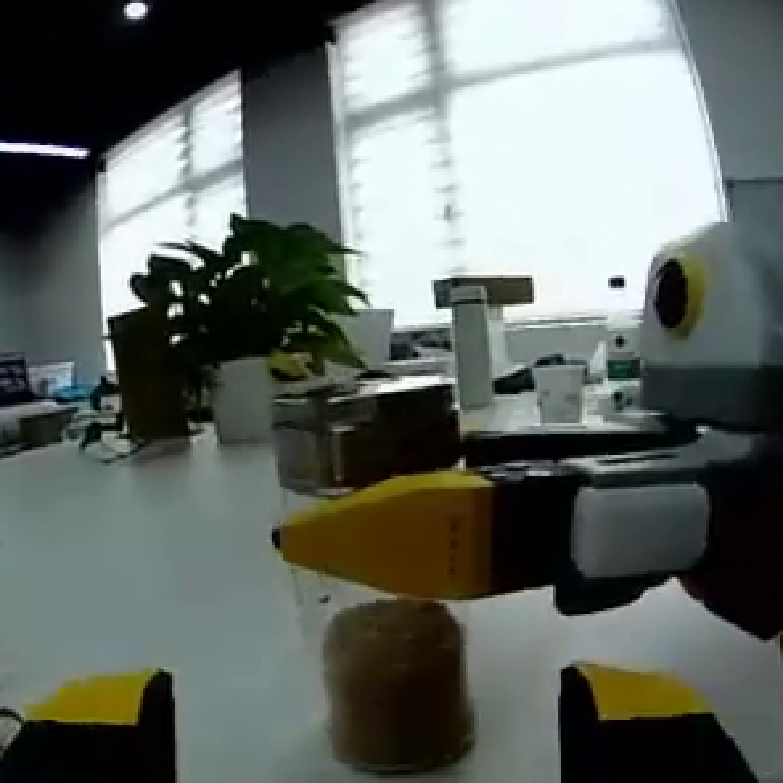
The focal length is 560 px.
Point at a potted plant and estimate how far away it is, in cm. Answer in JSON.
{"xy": [257, 300], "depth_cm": 82.9}
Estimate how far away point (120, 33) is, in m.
2.368
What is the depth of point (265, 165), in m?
2.716
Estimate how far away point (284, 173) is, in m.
2.658
